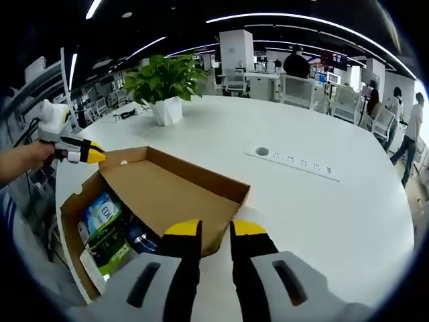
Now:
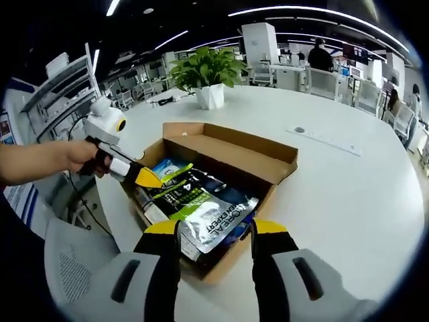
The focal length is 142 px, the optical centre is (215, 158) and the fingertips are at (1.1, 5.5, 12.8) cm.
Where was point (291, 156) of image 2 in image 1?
[241, 194]
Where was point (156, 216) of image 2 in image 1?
[88, 264]
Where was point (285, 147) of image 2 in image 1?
[236, 183]
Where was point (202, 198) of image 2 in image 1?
[122, 251]
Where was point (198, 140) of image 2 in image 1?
[139, 170]
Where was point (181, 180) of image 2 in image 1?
[112, 227]
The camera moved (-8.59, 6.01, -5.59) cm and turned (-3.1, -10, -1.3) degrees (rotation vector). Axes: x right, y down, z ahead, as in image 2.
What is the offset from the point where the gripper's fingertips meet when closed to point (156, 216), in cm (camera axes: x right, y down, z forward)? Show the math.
Same point in image 1: (88, 264)
Lens distortion: too large to triangulate
Estimated depth ≈ 20.0 cm
Right of the camera ≈ -9.4 cm
Down from the camera ≈ 9.2 cm
From the fingertips = (right, down, depth) - fingertips = (-9.4, 9.2, 20.0) - (1.1, 5.5, 12.8) = (-10.5, 3.7, 7.2) cm
Between the fingers? no
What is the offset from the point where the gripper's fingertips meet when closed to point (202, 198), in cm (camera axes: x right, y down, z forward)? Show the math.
Same point in image 1: (122, 251)
Lens distortion: too large to triangulate
Estimated depth ≈ 22.0 cm
Right of the camera ≈ -2.1 cm
Down from the camera ≈ 6.4 cm
From the fingertips = (right, down, depth) - fingertips = (-2.1, 6.4, 22.0) - (1.1, 5.5, 12.8) = (-3.2, 0.9, 9.2) cm
Between the fingers? no
